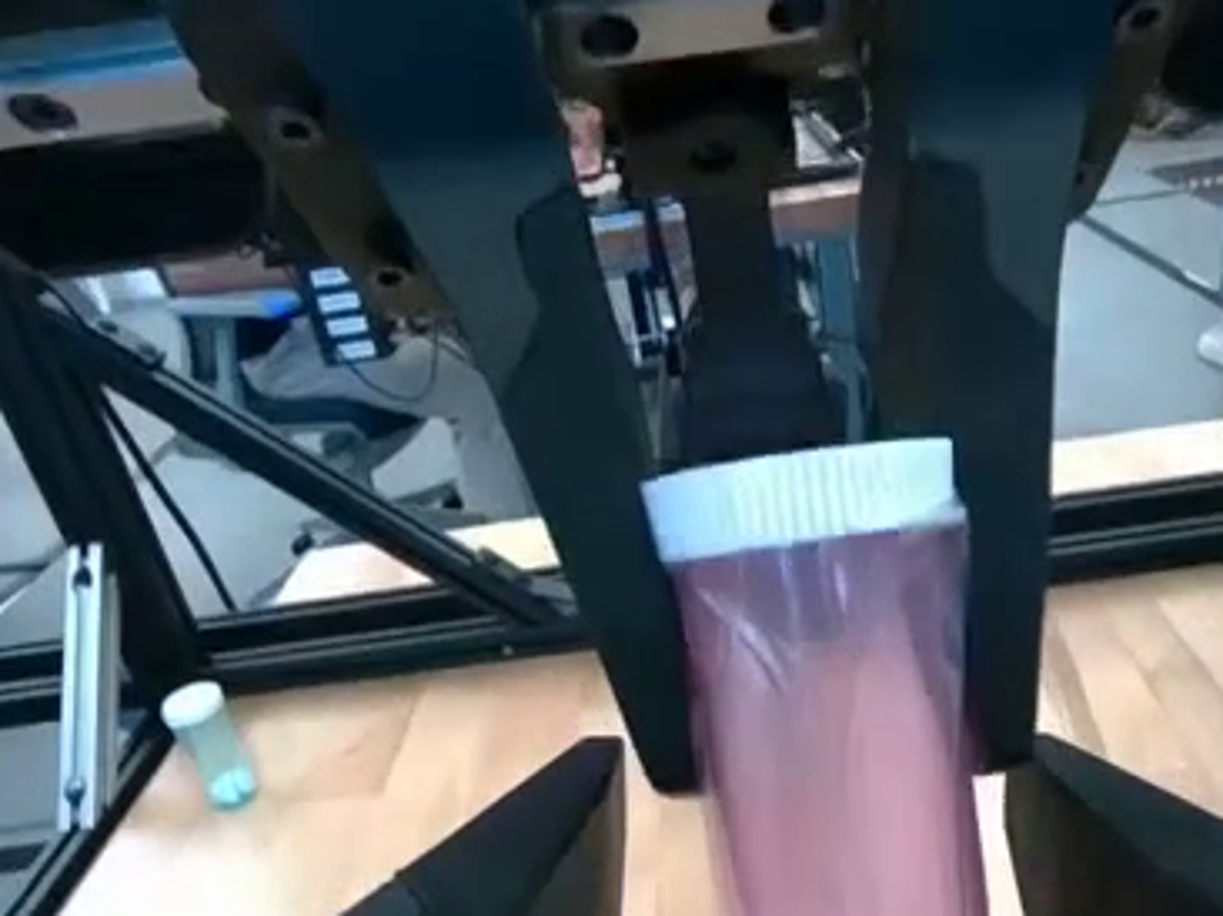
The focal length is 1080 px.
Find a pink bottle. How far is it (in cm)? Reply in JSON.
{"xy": [810, 536], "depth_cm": 8.3}
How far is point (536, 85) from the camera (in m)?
0.09
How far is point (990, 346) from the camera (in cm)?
9.4
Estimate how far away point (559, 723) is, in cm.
56.5
